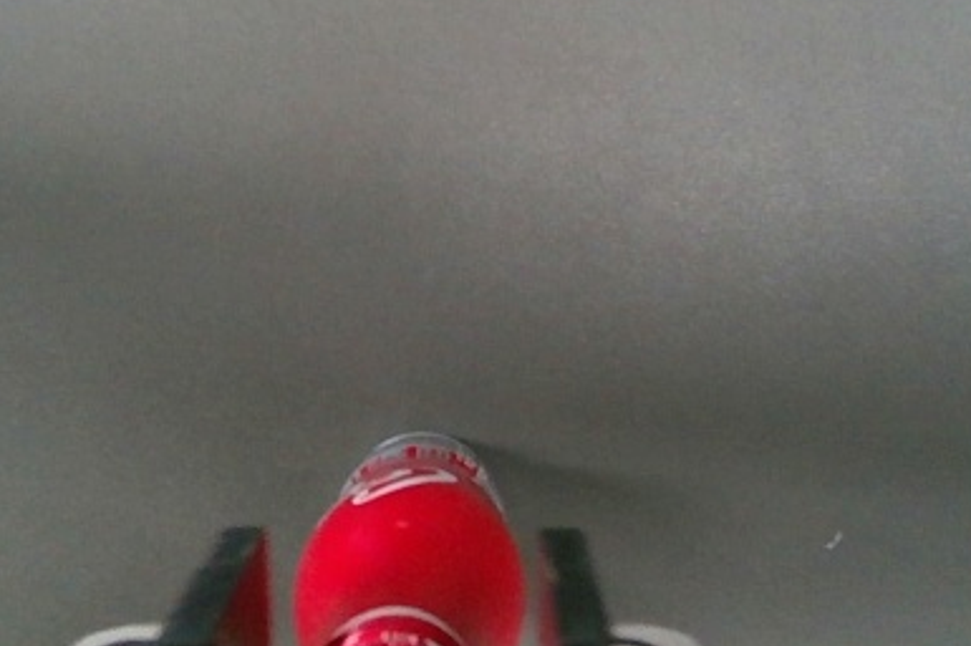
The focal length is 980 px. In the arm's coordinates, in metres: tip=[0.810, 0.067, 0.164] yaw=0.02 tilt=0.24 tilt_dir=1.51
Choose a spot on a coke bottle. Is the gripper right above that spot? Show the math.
Coke bottle: at (407, 591)
Spot straight below the gripper: (399, 535)
Error right in the picture ≈ 0.002 m
Error up in the picture ≈ -0.007 m
Picture right, in the arm's axes = (cos(yaw), sin(yaw)) = (cos(0.02), sin(0.02)) = (1.000, 0.020)
Picture up, in the arm's axes = (-sin(yaw), cos(yaw)) = (-0.020, 1.000)
Move = error right * picture right + error up * picture up = 0.002 * (1.000, 0.020) + (-0.007) * (-0.020, 1.000) = (0.002, -0.007) m
Target = tip + move = (0.810, 0.067) + (0.002, -0.007) = (0.812, 0.060) m
Length of the move = sqrt(0.002^2 + (-0.007)^2) = 0.007 m
Lined up (within 0.02 m)? 0.007 < 0.02, so yes
